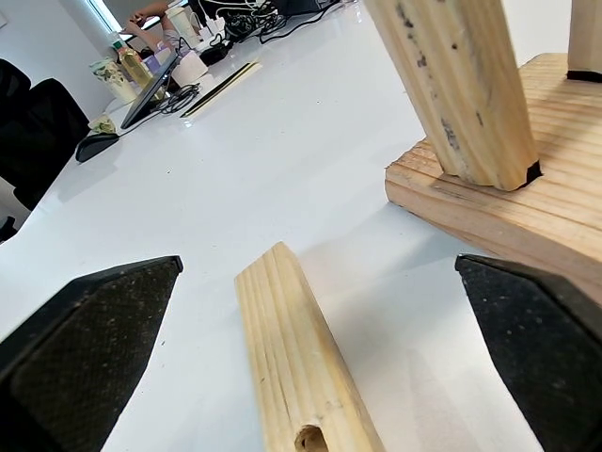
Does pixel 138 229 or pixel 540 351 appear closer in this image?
pixel 540 351

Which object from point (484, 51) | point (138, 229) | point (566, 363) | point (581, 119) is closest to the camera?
point (566, 363)

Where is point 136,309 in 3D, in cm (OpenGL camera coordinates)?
(-4.5, -1.7, -7.4)

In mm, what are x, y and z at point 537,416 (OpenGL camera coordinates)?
(52, -39, -63)

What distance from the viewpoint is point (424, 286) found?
0.466ft

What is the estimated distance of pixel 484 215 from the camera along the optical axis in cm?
12.2

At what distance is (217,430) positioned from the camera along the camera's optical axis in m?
0.13

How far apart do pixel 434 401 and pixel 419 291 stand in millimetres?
49

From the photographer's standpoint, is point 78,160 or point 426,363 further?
point 78,160

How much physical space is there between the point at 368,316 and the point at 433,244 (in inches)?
2.17

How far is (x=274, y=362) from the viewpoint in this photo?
12.5cm

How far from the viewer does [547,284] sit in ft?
0.20

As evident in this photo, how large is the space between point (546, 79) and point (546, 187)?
0.10 m

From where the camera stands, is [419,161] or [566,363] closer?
[566,363]

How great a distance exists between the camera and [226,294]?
19.3 centimetres

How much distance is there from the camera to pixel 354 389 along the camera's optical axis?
115 mm

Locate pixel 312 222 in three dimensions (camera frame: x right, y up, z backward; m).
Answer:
(0.003, 0.016, -0.210)

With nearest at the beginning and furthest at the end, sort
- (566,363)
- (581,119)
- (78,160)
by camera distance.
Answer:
(566,363) < (581,119) < (78,160)

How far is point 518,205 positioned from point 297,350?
0.11 metres

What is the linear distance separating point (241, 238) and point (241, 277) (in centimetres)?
6.4

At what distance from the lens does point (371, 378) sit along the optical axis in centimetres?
12.2

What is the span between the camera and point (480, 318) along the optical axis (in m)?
0.08

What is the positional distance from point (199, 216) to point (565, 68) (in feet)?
0.97
